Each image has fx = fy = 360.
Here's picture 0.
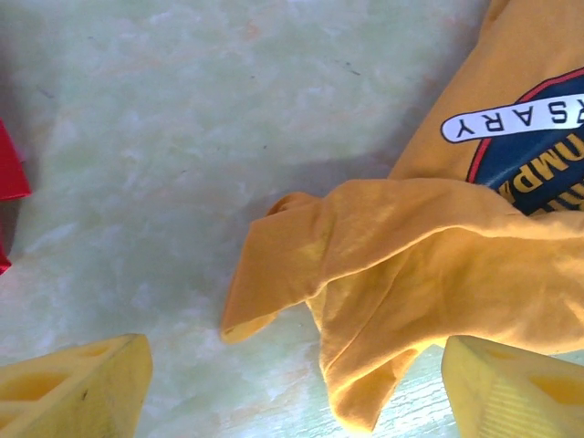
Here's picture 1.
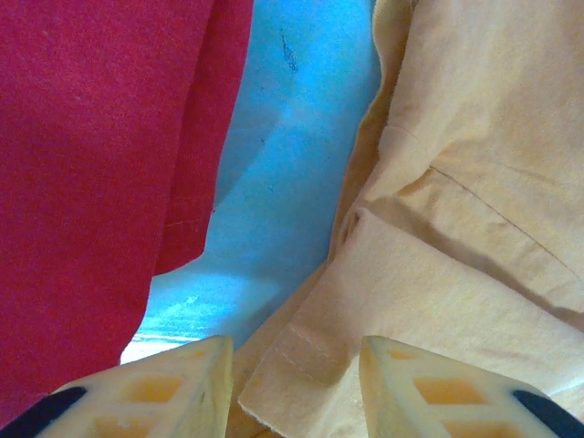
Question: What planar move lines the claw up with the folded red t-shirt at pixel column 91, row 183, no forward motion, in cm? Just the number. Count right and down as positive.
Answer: (-3.8, -4.6)

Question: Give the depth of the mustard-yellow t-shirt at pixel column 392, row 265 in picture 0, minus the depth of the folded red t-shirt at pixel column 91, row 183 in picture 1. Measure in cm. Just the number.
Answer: 9.4

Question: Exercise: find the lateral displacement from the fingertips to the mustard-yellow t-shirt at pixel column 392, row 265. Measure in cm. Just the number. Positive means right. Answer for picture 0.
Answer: 4.3

